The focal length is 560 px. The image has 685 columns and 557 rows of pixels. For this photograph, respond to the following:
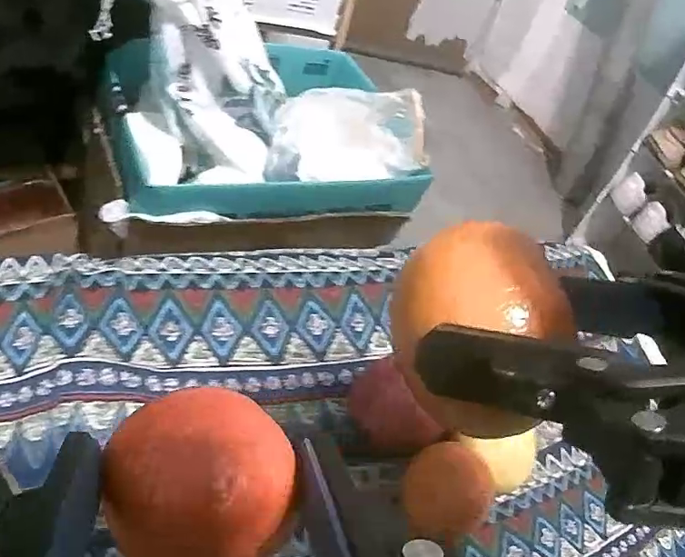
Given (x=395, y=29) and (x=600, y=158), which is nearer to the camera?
(x=600, y=158)

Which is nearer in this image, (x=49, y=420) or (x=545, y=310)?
(x=545, y=310)

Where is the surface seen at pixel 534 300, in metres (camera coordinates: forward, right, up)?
(0.146, 0.053, -0.005)

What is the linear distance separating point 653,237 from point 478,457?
1.07m

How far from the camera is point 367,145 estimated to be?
2.103 feet

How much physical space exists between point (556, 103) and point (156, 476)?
1918 millimetres

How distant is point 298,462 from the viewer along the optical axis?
0.12 meters

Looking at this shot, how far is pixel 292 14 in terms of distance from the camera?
2.397 ft

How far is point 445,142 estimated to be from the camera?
1548 millimetres

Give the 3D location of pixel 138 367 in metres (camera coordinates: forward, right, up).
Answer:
(0.321, -0.124, -0.055)

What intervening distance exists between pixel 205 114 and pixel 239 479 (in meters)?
0.51

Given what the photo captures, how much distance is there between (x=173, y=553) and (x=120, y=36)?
1.990 feet

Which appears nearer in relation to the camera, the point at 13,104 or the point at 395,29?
the point at 13,104

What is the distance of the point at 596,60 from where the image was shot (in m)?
1.56

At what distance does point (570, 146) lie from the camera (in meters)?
1.56

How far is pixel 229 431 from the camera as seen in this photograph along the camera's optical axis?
10.9 cm

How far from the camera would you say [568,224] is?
1.52m

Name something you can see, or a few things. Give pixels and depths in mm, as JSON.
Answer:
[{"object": "yellow fruit", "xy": [501, 457], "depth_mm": 359}, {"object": "small reddish-orange round fruit", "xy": [200, 486], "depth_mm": 99}]
